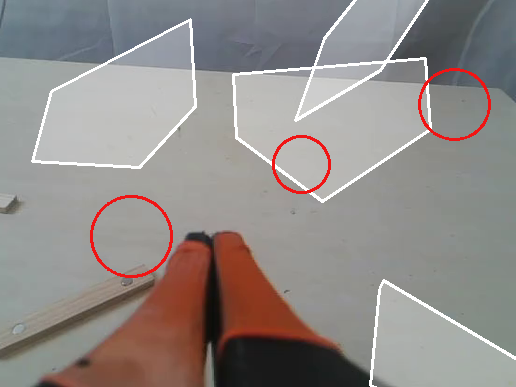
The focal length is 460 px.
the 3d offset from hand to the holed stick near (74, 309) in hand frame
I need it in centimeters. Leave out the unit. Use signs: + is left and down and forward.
9.5, 14.8, 15.9
